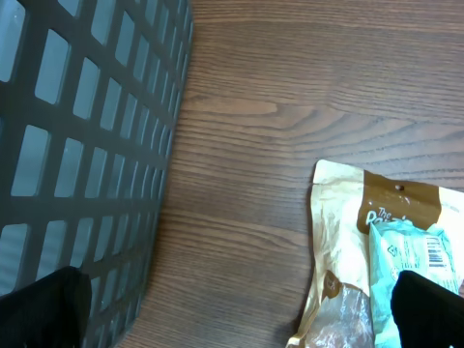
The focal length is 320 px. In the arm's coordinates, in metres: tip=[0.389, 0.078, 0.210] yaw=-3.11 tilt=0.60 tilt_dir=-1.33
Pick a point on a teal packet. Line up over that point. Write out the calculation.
Teal packet: pixel (409, 247)
Going straight down, the gripper lands at: (264, 237)
Offset right in the picture ≈ 0.116 m
Offset up in the picture ≈ -0.004 m
Picture right, in the arm's axes = (cos(yaw), sin(yaw)) = (cos(-3.11), sin(-3.11)) = (-1.000, -0.032)
Picture up, in the arm's axes = (-sin(yaw), cos(yaw)) = (0.032, -1.000)
Move = offset right · picture right + offset up · picture up = 0.116 · (-1.000, -0.032) + (-0.004) · (0.032, -1.000) = (-0.116, 0.000) m
Goal = tip + move = (0.389, 0.078) + (-0.116, 0.000) = (0.273, 0.078) m
Distance to move = √((-0.116)² + 0.000²) = 0.116 m
Already lined up (within 0.02 m)? 0.116 ≥ 0.02, so no
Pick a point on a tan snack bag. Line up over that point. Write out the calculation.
Tan snack bag: pixel (360, 198)
Going straight down, the gripper lands at: (264, 237)
Offset right in the picture ≈ 0.083 m
Offset up in the picture ≈ 0.036 m
Picture right, in the arm's axes = (cos(yaw), sin(yaw)) = (cos(-3.11), sin(-3.11)) = (-1.000, -0.032)
Picture up, in the arm's axes = (-sin(yaw), cos(yaw)) = (0.032, -1.000)
Move = offset right · picture right + offset up · picture up = 0.083 · (-1.000, -0.032) + 0.036 · (0.032, -1.000) = (-0.082, -0.039) m
Goal = tip + move = (0.389, 0.078) + (-0.082, -0.039) = (0.307, 0.039) m
Distance to move = √((-0.082)² + (-0.039)²) = 0.091 m
Already lined up (within 0.02 m)? 0.091 ≥ 0.02, so no
